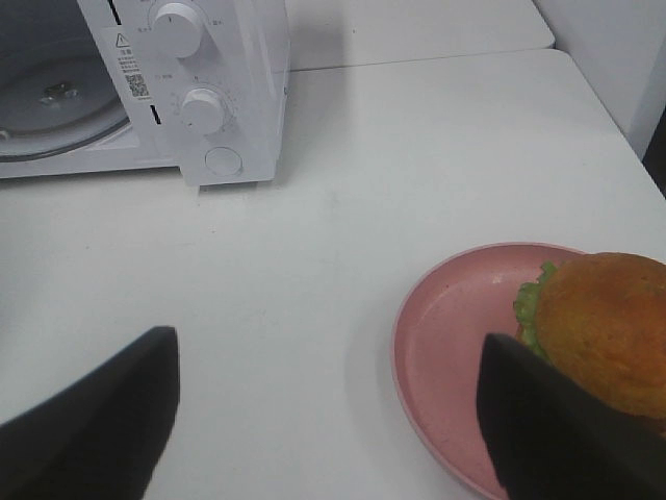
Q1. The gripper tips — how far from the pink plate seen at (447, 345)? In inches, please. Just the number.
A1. 11.5

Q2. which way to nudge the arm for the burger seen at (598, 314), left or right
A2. right

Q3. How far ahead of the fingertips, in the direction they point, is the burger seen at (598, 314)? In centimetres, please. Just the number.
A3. 16.8

